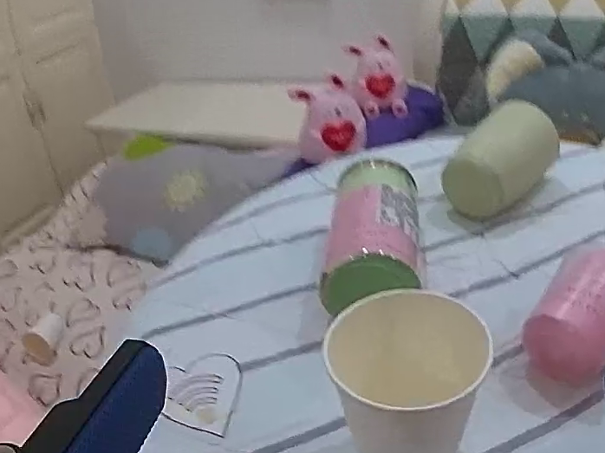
Considering only the image's vertical axis, the way the white paper cup at x=407, y=386 lies from the green cup at x=501, y=158 is down.
Vertical direction in the photo, the white paper cup at x=407, y=386 to the pink cup at x=581, y=313: up.
compared to the green cup at x=501, y=158, the white paper cup at x=407, y=386 is more to the left in this shot.
